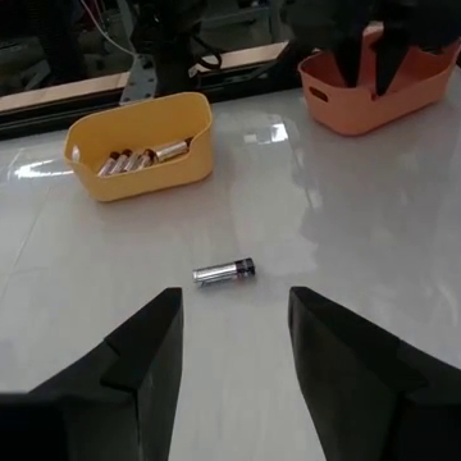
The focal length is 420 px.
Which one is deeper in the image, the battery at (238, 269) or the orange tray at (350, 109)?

The orange tray.

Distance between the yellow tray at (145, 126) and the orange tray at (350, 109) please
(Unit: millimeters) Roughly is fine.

220 millimeters.

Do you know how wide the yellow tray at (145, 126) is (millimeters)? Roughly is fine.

142 millimeters.

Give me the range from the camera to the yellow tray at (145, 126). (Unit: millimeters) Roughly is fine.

472 millimeters.

